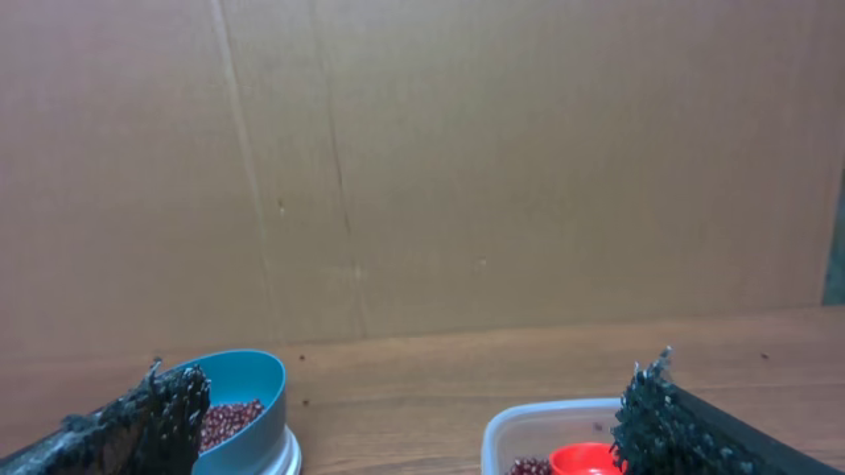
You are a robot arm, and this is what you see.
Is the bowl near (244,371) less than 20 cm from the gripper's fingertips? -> No
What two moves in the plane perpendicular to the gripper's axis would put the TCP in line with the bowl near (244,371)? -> Left by 19.3 cm and down by 25.8 cm
